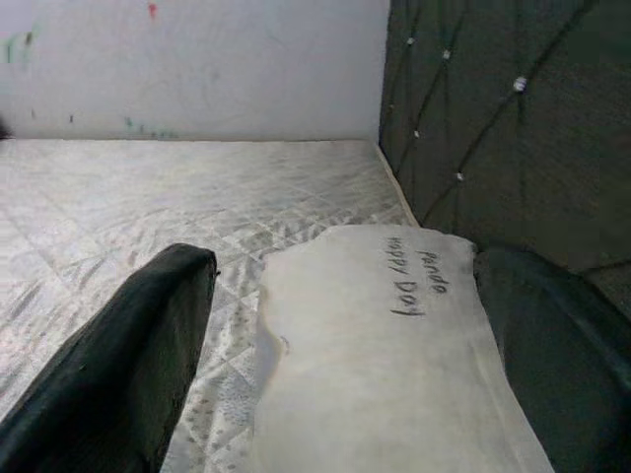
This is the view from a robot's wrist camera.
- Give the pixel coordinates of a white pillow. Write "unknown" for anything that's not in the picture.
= x=375, y=345
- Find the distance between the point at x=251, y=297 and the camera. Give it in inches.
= 26.7
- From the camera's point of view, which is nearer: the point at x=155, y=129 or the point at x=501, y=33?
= point at x=501, y=33
